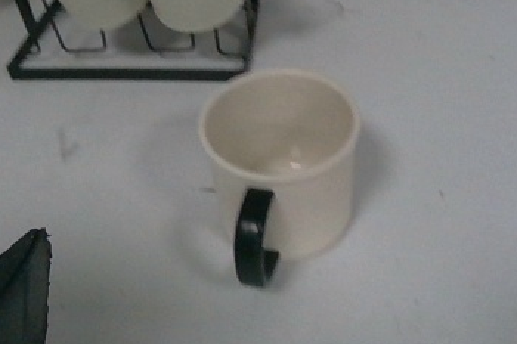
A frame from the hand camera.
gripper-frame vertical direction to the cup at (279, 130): down
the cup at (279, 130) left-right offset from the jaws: right by 3.3 cm
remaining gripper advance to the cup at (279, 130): 27.0 cm
